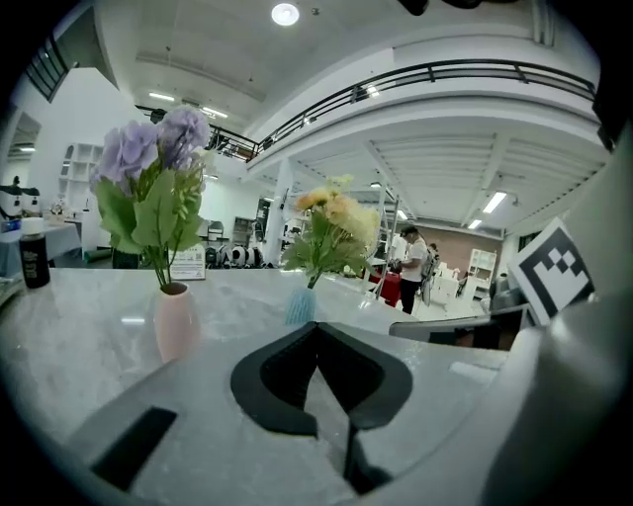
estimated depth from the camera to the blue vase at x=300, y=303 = 0.22 m
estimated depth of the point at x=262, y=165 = 3.56 m
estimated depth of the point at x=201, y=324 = 0.23 m
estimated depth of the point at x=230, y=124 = 5.34 m
